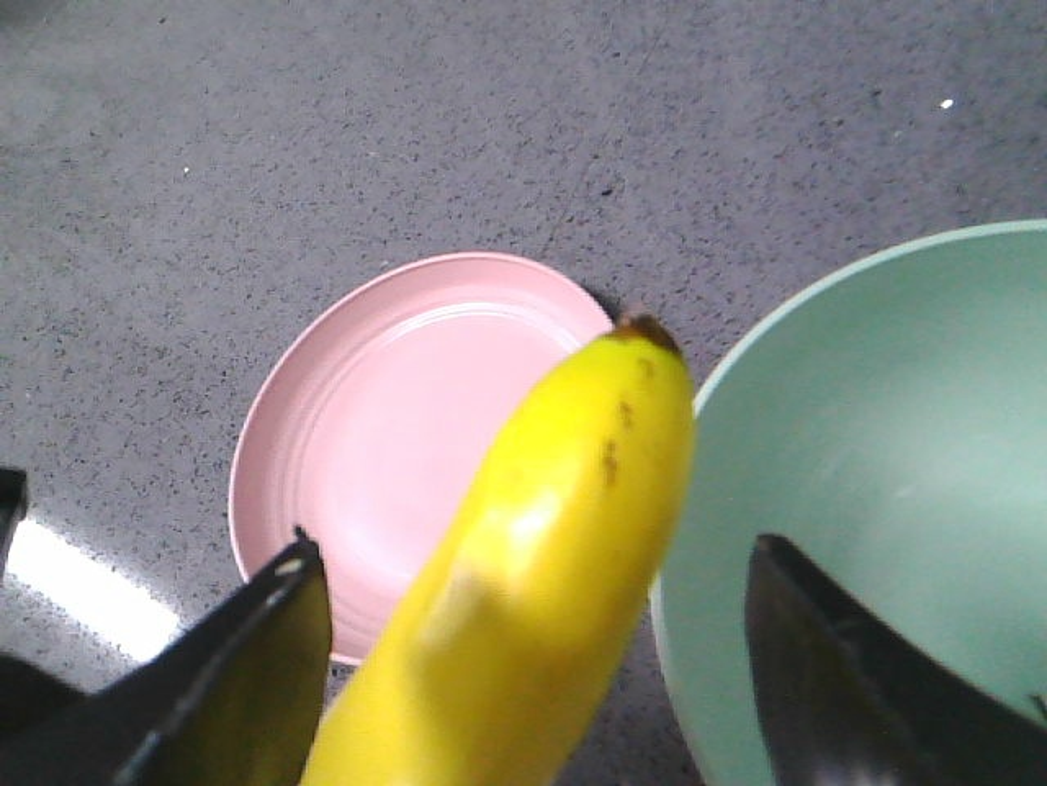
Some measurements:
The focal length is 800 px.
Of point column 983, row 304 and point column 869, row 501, point column 983, row 304 is higher.
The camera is 11.9 in above the countertop.
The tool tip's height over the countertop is 7.6 in.
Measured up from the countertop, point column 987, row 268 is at 3.2 in.
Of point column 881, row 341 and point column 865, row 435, point column 865, row 435 is lower.
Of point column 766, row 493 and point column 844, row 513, point column 844, row 513 is lower.
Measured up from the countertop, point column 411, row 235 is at 0.0 in.
